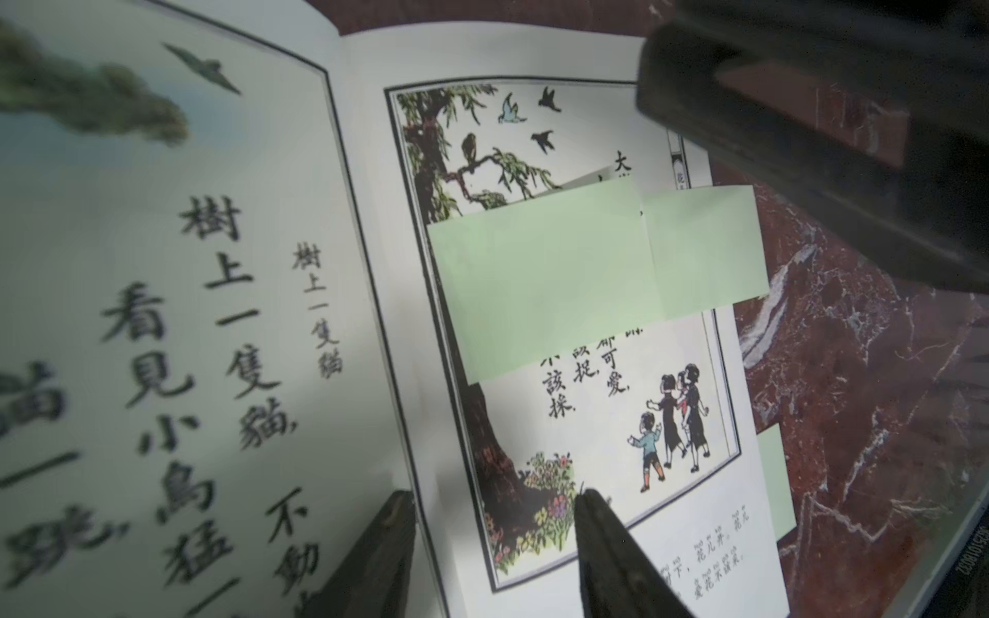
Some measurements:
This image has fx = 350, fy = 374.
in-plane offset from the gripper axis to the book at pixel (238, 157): Left 3 inches, up 3 inches.
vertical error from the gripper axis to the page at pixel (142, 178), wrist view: Up 3 inches.
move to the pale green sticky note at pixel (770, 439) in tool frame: Right 6 inches, down 2 inches, forward 3 inches.
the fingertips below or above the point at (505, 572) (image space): Above.
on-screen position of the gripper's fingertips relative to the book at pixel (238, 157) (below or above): Below.
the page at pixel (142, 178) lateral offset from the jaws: Left 3 inches.
